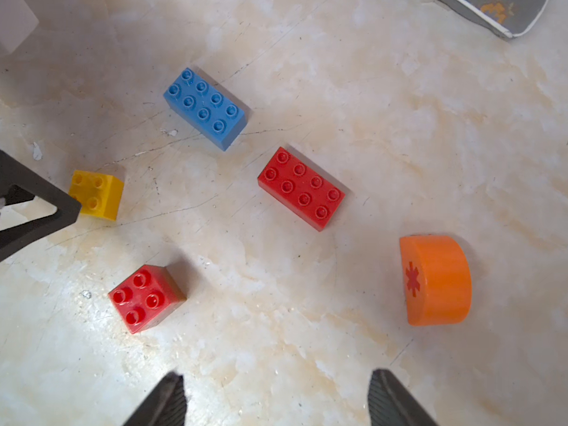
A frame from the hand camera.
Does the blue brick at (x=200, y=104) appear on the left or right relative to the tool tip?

Left.

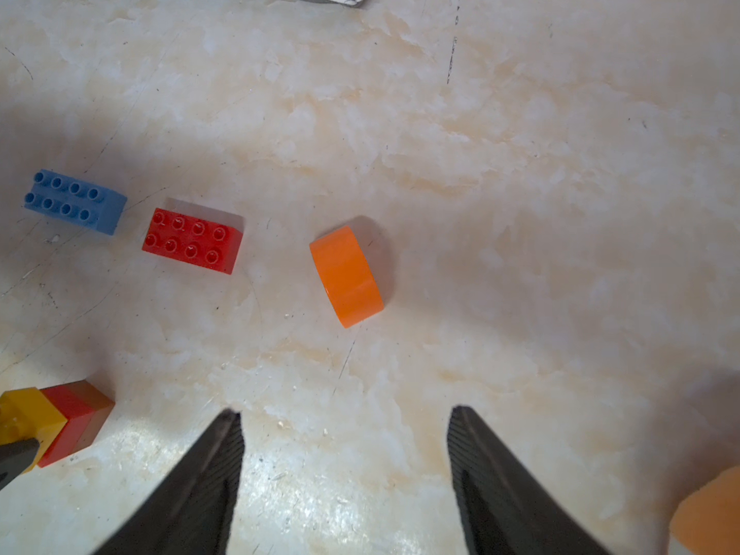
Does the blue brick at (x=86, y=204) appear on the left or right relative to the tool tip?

Left.

